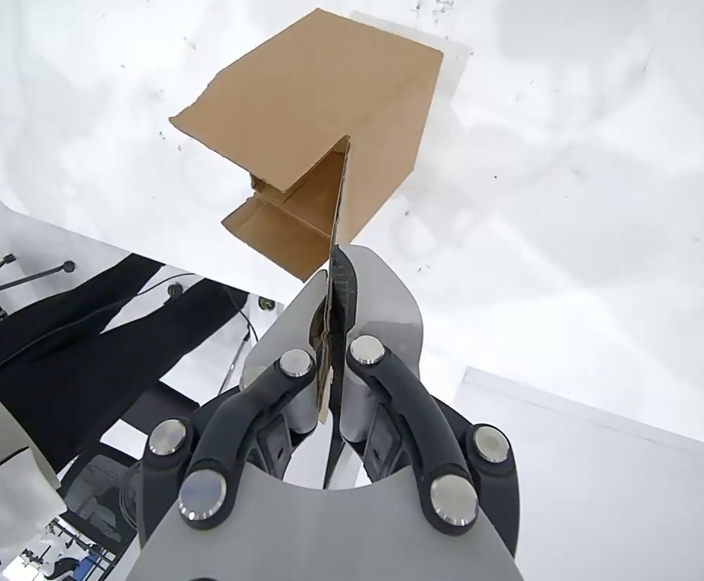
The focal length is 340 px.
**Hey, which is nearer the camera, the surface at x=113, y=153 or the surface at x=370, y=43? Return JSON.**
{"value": "surface at x=370, y=43"}

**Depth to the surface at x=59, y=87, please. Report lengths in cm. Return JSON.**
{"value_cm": 30.1}

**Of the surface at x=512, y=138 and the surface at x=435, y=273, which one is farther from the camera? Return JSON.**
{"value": "surface at x=435, y=273"}

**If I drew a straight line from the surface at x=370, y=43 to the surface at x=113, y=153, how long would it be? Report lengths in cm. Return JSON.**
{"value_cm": 30.0}

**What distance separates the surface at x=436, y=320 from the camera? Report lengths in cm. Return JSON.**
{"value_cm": 32.5}

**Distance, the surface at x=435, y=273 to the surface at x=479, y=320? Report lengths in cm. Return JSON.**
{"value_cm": 6.1}

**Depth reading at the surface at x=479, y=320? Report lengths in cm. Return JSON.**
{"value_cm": 31.0}

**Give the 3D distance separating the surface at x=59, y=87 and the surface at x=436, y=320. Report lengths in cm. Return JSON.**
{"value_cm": 43.8}

